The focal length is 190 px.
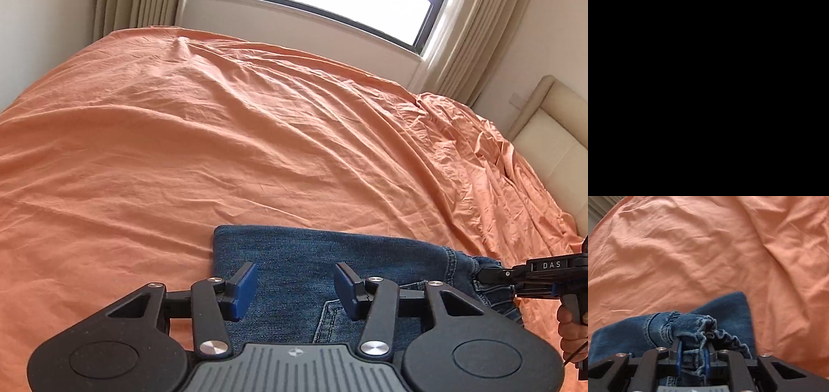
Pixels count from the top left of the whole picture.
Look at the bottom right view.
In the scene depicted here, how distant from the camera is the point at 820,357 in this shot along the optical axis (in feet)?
0.482

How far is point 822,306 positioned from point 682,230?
29.7cm

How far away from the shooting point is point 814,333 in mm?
159

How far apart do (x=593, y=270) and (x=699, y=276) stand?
0.454 meters

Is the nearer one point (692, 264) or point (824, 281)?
point (824, 281)

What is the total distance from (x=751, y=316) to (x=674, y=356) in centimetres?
13.2

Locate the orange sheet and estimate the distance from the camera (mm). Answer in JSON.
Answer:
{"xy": [745, 241], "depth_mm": 267}

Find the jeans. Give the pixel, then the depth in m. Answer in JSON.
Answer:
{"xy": [690, 324], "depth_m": 0.136}

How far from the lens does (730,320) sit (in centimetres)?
21.2

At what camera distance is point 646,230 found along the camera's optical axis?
46.0 centimetres

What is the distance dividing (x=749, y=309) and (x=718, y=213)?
20.6 centimetres

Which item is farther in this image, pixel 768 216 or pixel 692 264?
pixel 692 264

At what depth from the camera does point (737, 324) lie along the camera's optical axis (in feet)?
0.678

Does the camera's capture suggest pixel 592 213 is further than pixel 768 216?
Yes

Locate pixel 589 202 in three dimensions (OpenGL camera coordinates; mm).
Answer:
(-1029, 812, -1238)

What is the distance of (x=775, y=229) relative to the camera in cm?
24.5

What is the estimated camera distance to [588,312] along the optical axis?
43.6 cm

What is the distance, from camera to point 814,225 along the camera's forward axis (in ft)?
0.709

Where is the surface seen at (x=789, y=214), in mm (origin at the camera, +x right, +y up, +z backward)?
(124, 120, -246)
